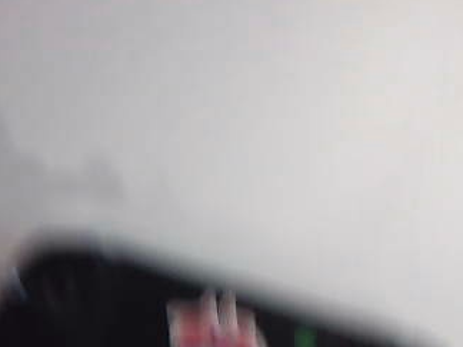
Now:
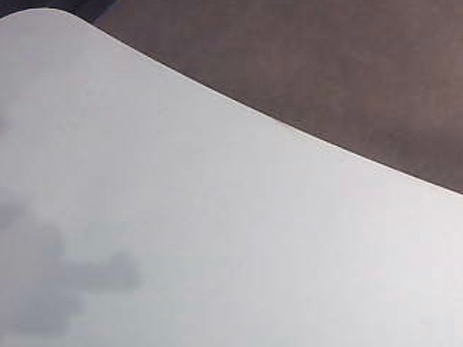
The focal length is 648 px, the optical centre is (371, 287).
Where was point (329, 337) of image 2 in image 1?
[297, 168]
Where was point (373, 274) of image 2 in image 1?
[338, 90]
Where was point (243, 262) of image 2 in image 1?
[189, 92]
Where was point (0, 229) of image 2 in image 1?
out of view
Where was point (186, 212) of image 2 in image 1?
[115, 41]
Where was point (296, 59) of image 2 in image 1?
out of view
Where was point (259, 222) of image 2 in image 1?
[200, 43]
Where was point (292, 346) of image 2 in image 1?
[257, 182]
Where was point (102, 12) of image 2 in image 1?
out of view
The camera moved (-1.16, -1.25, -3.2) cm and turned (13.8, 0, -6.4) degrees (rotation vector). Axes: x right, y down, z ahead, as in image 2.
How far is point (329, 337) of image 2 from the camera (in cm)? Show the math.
Same point in image 1: (297, 168)
Lens distortion: small
Without the rotation = (297, 168) rotated by (-13.8, 0, 6.4) degrees = (303, 318)
Disparity in x = 303 − 329 = -26 px
Pixels from centre = 303 − 371 = -68 px
Depth = (focal length × move right − pixels from centre × move ahead) ÷ disparity = (648 × (-1.16) − (-68) × (-3.2)) ÷ (-26) = (-751.68 − 217.6) ÷ (-26) = -969.28 ÷ (-26) = 37.3 cm
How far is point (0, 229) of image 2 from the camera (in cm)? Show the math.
Same point in image 1: out of view, so can't triangulate
Depth by eye ≈ 41.6 cm
